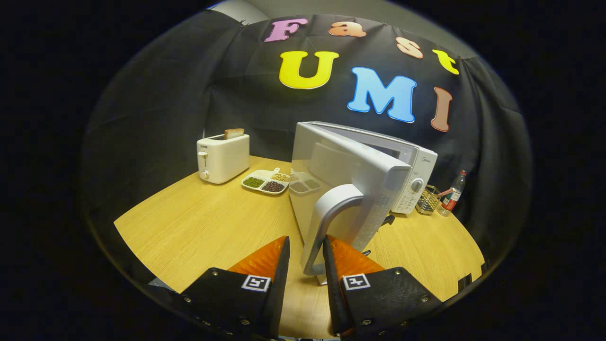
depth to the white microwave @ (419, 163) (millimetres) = 338
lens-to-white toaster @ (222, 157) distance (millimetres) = 439
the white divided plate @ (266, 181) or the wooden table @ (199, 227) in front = wooden table
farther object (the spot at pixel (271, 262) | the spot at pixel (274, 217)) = spot at pixel (274, 217)
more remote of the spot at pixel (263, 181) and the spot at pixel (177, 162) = spot at pixel (177, 162)
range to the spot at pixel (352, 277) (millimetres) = 66
